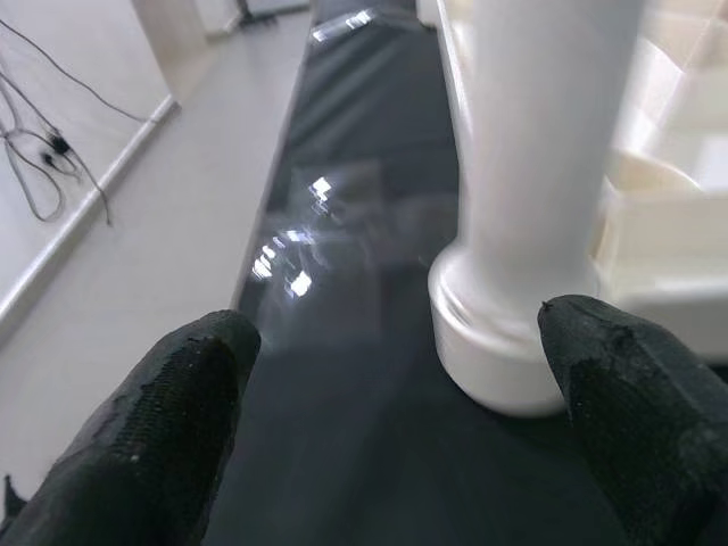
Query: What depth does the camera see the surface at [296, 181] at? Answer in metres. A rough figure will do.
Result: 0.32 metres
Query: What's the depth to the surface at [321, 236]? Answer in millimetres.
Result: 271 millimetres
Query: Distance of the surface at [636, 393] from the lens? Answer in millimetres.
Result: 69 millimetres
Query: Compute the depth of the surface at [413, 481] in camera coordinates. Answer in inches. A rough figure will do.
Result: 6 inches
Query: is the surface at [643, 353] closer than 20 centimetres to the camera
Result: Yes
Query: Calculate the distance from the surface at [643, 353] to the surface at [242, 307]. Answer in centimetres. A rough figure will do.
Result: 20 centimetres
